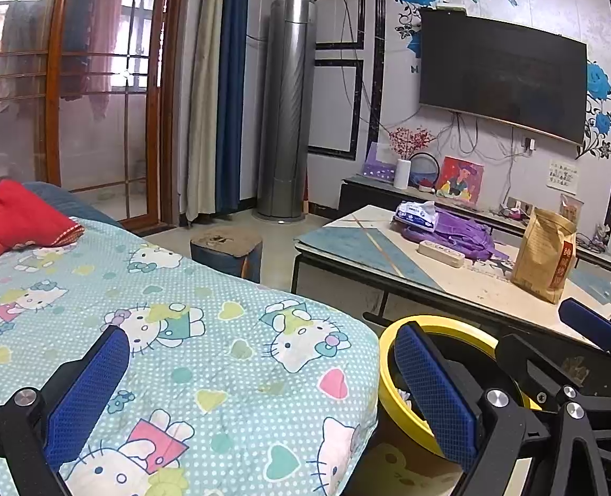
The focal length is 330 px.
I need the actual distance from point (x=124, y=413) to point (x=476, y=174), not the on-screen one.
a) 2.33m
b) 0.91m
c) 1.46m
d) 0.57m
a

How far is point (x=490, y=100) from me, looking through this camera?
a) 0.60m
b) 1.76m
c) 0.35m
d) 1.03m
b

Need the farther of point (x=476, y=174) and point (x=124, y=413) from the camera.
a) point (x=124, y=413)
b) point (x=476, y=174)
b

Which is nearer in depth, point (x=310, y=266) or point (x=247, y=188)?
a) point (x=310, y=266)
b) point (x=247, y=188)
a

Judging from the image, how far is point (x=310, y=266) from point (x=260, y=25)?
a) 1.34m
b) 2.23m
b

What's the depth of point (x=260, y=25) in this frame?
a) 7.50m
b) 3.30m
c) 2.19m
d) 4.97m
c

